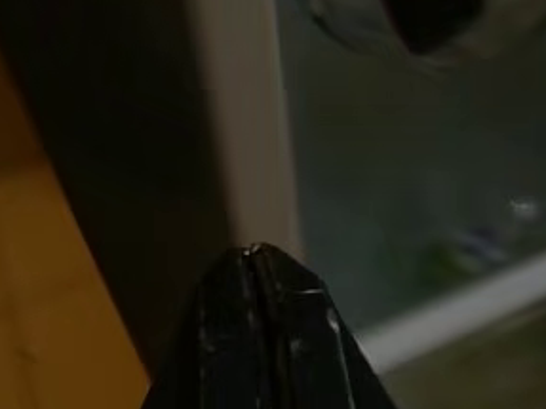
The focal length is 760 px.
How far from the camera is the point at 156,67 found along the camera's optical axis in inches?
3.95

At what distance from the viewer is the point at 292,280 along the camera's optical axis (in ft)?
0.30

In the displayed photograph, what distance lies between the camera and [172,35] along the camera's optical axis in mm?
97

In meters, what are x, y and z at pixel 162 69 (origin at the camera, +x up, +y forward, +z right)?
(0.018, 0.101, -0.015)

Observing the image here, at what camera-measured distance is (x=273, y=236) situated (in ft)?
0.40

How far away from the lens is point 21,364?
807 millimetres

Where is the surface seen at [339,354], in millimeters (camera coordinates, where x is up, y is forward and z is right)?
(-16, 82, 7)

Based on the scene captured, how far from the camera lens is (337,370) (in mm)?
80

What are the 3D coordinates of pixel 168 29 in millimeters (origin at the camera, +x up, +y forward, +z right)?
(22, 96, -13)

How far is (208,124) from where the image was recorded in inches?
4.24

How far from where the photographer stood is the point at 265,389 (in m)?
0.08

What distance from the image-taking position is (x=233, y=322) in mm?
86
